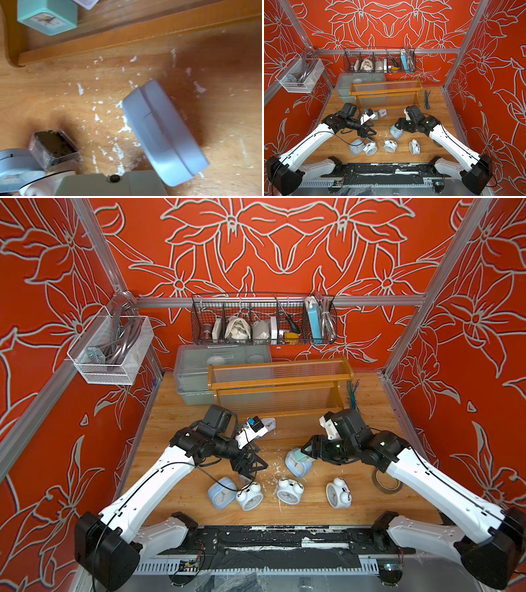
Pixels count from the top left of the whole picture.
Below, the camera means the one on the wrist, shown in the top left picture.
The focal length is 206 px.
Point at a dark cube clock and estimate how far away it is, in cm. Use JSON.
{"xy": [54, 149], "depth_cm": 31.3}
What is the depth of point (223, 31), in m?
0.216
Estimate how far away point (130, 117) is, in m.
0.181
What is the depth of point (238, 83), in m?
0.212
